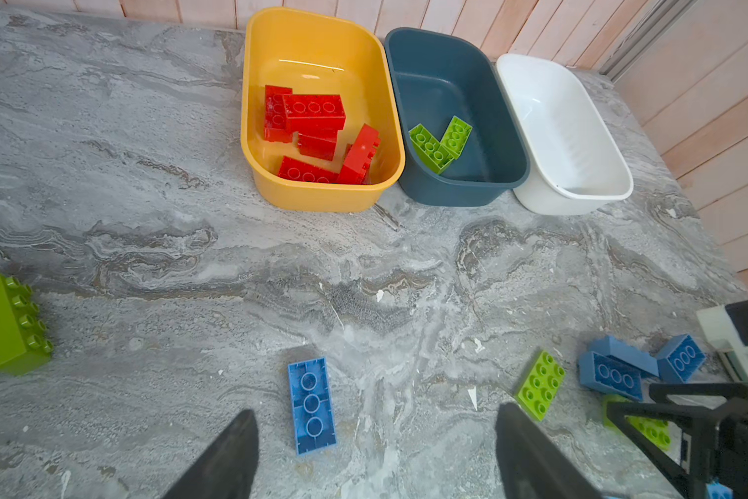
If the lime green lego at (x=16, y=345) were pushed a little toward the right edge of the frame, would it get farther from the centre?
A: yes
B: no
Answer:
B
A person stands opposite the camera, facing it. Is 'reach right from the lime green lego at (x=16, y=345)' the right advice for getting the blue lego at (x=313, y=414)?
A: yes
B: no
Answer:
B
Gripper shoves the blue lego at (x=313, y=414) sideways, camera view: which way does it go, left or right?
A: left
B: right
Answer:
A
